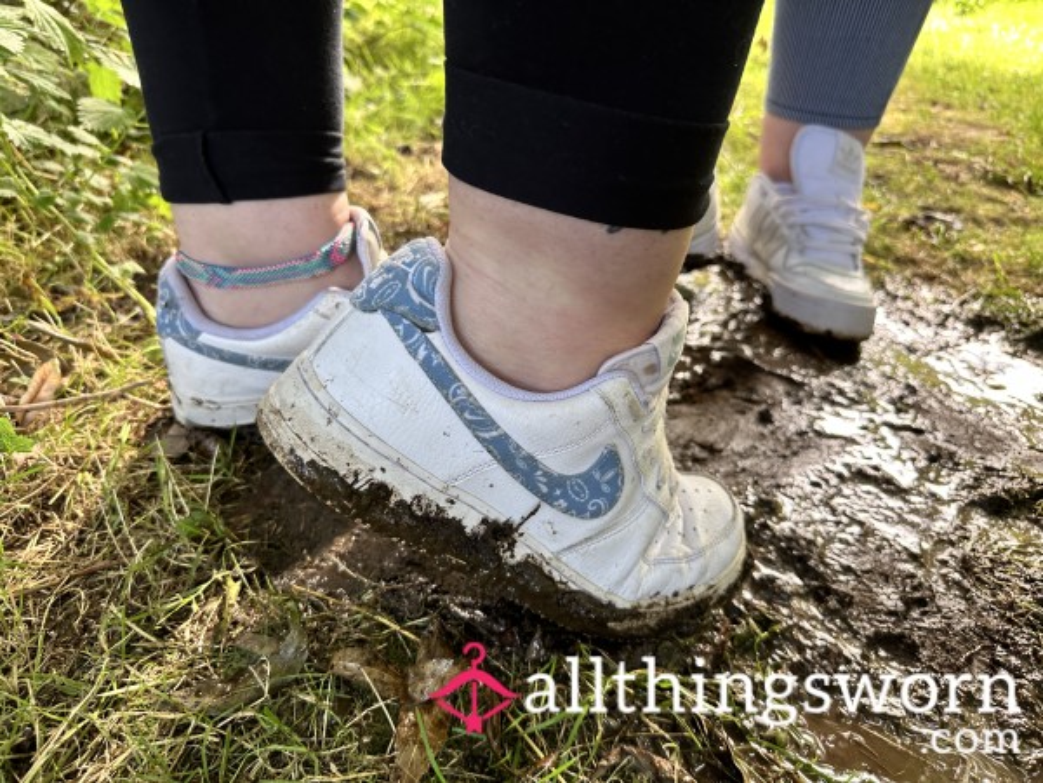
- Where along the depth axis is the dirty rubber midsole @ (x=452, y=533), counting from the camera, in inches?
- Approx. 19.5 inches
